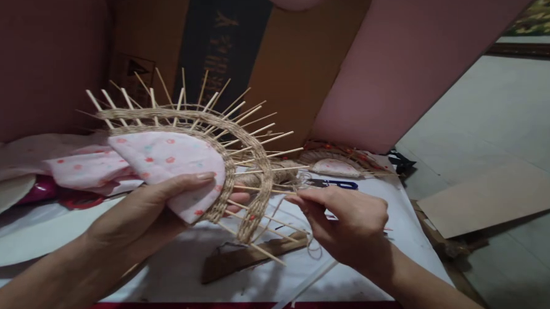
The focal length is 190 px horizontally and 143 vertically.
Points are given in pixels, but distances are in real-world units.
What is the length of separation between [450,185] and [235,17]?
161.8cm

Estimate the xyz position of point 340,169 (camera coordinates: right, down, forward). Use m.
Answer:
(0.161, 0.048, 0.476)

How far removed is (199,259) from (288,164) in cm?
23.3

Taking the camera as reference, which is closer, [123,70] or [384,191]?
[123,70]

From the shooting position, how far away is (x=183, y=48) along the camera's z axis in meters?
0.338

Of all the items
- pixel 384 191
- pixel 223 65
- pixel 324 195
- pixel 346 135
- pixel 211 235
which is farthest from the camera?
pixel 346 135

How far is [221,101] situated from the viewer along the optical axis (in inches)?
15.29

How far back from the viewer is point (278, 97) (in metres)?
0.393

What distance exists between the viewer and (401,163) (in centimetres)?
150.6

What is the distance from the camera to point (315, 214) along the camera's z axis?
0.203 meters

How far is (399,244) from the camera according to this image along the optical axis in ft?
1.157

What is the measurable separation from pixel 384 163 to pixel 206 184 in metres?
0.538

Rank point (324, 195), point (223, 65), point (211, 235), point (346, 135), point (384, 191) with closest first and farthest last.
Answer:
point (324, 195) → point (211, 235) → point (223, 65) → point (384, 191) → point (346, 135)

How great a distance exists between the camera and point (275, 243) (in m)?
0.303

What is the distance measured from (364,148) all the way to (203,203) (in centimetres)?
54.4

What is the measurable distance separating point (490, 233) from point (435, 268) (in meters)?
1.155

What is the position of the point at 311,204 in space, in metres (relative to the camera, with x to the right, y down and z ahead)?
(0.038, 0.065, 0.203)

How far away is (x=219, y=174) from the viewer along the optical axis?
0.225 metres

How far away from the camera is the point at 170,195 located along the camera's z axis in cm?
18.8

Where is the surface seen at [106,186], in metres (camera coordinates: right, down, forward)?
(-0.249, 0.061, 0.311)

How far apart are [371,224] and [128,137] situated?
264 millimetres

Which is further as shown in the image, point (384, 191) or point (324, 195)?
point (384, 191)

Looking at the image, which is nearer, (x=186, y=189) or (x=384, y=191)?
(x=186, y=189)
